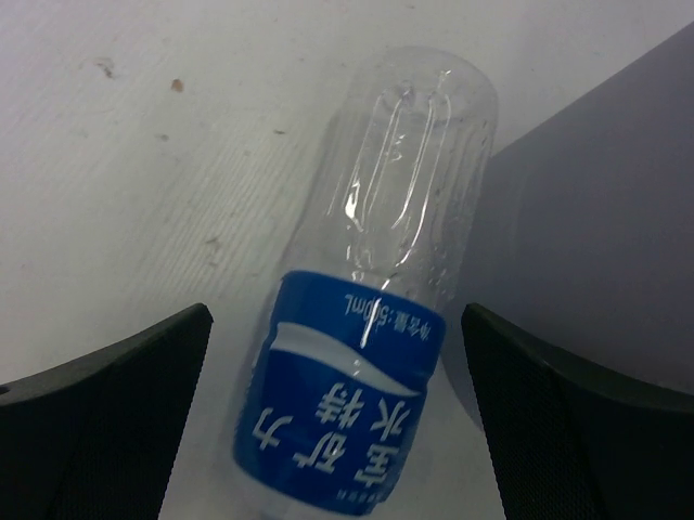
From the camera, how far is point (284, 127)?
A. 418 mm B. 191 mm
B.

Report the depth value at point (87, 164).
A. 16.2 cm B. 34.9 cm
A.

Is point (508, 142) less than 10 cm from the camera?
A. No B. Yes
A.

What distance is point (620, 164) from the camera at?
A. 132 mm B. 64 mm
A.

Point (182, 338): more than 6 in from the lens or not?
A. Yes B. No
B.

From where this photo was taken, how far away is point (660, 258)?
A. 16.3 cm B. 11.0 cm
B.

